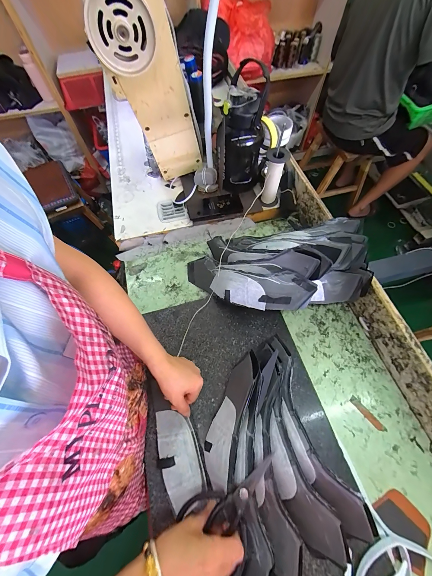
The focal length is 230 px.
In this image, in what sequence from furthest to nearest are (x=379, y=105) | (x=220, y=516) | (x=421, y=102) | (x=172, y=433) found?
(x=421, y=102) → (x=379, y=105) → (x=172, y=433) → (x=220, y=516)

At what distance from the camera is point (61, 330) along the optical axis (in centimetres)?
21.8

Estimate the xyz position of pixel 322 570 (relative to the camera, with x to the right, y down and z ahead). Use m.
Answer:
(0.157, 0.414, 0.336)

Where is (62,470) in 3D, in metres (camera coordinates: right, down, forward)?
(-0.130, 0.155, 0.194)

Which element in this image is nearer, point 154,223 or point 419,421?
point 419,421

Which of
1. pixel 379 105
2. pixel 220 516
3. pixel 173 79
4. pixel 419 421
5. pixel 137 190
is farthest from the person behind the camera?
pixel 379 105

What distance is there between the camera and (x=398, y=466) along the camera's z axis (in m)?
0.415

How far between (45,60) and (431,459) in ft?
7.463

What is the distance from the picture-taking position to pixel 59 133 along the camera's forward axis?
60.50 inches

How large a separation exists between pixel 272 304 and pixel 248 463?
10.34 inches

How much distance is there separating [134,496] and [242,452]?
0.197 metres

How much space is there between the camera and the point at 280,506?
341mm

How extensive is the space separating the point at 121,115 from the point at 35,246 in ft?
3.103

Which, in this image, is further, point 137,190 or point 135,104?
point 137,190

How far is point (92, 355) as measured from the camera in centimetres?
21.9

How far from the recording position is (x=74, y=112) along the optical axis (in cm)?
139.0

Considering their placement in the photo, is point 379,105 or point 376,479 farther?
point 379,105

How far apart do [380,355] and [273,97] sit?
7.912 feet

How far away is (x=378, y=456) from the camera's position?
16.65 inches

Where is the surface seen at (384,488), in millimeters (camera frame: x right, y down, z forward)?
(295, 351, 401)

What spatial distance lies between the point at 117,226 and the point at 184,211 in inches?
7.81

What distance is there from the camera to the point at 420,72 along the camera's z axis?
104.9 centimetres

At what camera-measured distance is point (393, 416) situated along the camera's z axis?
0.450 m
